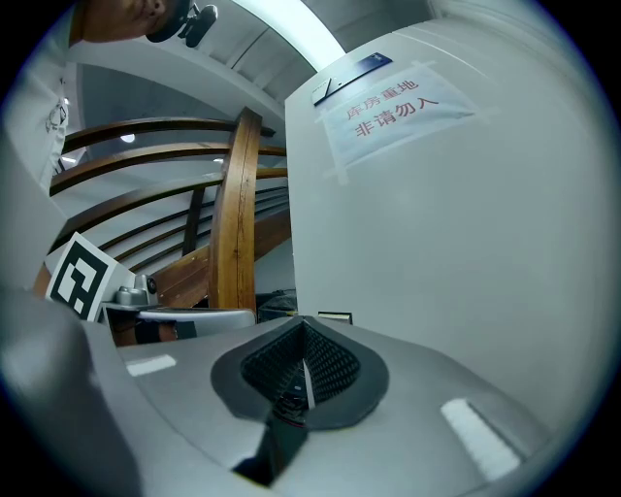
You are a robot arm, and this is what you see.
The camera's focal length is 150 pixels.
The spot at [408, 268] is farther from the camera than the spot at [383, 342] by 126 mm.
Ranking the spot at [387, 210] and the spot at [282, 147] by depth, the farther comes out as the spot at [282, 147].
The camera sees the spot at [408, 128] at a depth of 198 mm.
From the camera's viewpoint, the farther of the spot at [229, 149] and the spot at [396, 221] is the spot at [229, 149].
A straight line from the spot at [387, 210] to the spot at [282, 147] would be 1288 mm long.
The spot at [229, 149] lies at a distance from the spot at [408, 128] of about 825 mm.
